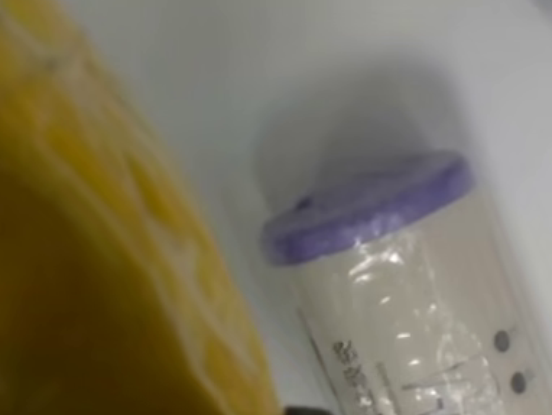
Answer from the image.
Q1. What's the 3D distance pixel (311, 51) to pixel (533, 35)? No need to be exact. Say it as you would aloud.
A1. seven centimetres

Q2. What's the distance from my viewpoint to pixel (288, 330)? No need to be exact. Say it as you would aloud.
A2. thirty centimetres

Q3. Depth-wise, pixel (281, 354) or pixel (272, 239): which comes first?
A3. pixel (272, 239)

